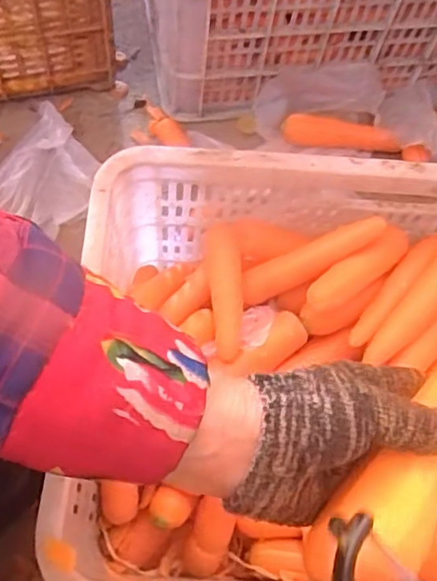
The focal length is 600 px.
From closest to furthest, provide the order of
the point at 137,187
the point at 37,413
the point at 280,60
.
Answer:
the point at 37,413 → the point at 137,187 → the point at 280,60

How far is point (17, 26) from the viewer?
0.76 meters

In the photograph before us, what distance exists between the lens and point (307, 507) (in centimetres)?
29.6

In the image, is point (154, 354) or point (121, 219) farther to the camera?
point (121, 219)

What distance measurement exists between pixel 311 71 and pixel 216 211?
36.3cm

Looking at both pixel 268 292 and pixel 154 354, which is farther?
pixel 268 292

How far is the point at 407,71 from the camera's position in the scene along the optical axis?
2.953ft

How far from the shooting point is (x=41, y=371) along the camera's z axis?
0.25 metres

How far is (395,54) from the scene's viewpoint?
86.2 cm

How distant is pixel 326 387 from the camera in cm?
28.1

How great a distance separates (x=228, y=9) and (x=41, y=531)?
0.62 metres

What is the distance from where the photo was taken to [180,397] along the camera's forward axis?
0.27 meters

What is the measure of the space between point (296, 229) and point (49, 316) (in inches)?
16.22

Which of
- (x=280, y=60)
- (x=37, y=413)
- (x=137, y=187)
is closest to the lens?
(x=37, y=413)

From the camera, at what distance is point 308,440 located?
10.64 inches

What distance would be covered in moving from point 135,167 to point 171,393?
30.9cm

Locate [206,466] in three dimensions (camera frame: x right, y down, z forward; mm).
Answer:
(-6, 80, 279)

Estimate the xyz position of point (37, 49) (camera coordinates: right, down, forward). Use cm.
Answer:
(-24.9, -33.3, 80.1)

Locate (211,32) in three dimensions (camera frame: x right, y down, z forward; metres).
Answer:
(-0.009, -0.339, 0.767)

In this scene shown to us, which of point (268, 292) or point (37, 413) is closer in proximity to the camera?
point (37, 413)

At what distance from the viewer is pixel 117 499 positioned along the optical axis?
0.54 m

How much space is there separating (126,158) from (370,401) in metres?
0.32

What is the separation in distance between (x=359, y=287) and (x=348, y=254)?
32 millimetres
